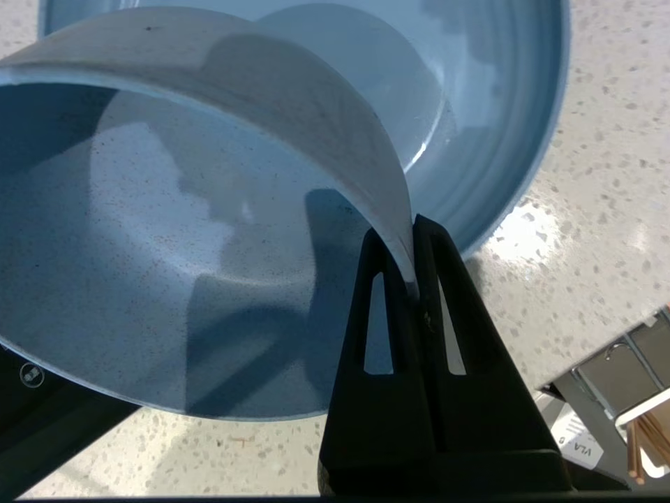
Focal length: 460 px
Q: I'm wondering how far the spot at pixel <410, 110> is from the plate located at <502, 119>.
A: Looks like 40 millimeters.
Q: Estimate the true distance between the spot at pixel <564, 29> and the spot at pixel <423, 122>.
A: 64 millimeters or so.
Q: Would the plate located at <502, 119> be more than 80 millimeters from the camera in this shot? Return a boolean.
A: true
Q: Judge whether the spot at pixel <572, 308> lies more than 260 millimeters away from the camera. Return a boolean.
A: false
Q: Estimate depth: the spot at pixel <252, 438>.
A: It's about 222 millimeters away.
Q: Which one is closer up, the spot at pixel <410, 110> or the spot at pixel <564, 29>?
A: The spot at pixel <564, 29> is the nearer one.
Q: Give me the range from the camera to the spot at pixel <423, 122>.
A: It's 200 millimeters away.
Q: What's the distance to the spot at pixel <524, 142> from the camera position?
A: Roughly 176 millimeters.
